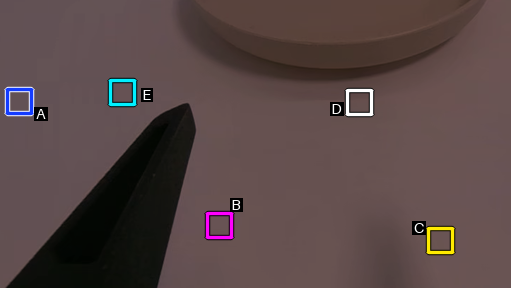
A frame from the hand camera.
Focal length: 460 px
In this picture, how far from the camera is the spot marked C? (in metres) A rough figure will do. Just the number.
0.19

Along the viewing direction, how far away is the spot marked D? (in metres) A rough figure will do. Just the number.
0.25

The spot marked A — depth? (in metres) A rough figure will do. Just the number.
0.30

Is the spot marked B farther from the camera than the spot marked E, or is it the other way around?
spot marked E

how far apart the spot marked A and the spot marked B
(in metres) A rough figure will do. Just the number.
0.17

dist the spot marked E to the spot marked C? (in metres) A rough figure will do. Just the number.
0.21

